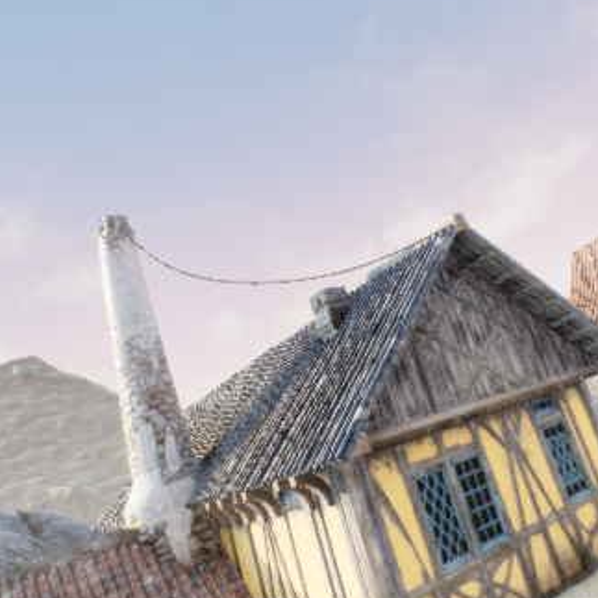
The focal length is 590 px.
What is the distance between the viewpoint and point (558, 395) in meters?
10.6

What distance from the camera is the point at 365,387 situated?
7.72 metres

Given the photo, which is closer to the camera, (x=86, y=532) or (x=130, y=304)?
(x=130, y=304)

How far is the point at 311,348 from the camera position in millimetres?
11422

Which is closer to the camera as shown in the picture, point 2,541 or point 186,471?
point 186,471

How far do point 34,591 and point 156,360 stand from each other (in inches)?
171

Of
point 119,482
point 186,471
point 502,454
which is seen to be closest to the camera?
point 502,454

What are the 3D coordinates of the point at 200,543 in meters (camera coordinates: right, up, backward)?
(-1.73, -4.41, -11.15)

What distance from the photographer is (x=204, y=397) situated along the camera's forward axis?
60.9ft

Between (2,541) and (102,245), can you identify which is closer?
(102,245)

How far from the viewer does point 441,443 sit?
29.0ft

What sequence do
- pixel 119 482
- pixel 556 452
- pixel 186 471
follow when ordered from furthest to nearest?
1. pixel 119 482
2. pixel 186 471
3. pixel 556 452

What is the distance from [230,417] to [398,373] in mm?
5610

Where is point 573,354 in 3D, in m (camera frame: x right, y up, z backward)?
(5.15, -1.04, -10.83)

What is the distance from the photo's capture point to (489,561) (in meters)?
8.49

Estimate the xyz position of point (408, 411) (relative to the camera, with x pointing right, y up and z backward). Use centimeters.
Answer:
(158, -160, -846)

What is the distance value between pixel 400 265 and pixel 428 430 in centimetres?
303

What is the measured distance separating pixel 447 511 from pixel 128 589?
219 inches

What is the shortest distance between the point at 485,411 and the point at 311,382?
113 inches

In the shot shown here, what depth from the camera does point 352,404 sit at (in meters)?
7.76

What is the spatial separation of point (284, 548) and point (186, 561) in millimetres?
2403

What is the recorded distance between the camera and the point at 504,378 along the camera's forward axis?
9.67 metres

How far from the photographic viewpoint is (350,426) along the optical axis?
7185 millimetres
